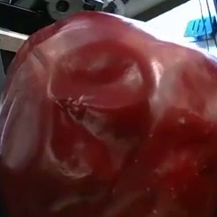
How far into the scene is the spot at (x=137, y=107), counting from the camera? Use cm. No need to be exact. around 6 centimetres
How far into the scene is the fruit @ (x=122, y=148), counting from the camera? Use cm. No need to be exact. around 7 centimetres
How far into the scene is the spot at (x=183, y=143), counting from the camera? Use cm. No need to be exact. around 7 centimetres
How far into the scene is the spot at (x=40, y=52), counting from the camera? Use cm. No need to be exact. around 7 centimetres
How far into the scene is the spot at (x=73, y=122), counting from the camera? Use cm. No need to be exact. around 7 centimetres
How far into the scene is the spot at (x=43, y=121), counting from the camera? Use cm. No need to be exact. around 7 centimetres
